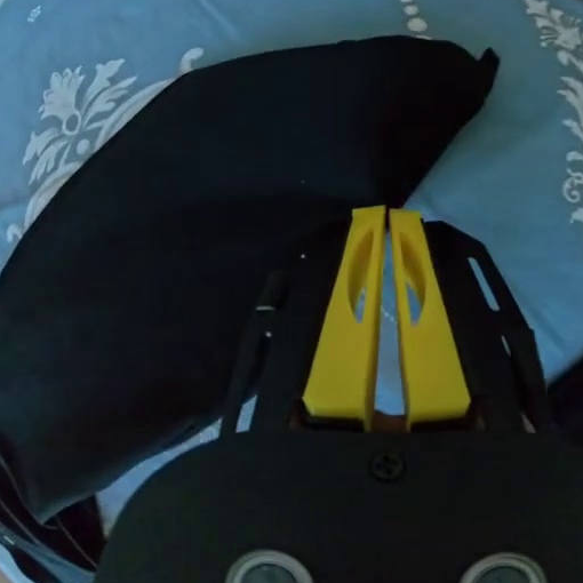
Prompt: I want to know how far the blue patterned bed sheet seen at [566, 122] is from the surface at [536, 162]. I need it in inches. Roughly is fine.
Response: 3

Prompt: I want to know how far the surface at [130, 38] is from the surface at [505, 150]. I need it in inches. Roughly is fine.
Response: 20

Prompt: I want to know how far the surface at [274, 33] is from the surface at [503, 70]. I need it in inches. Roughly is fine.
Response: 11

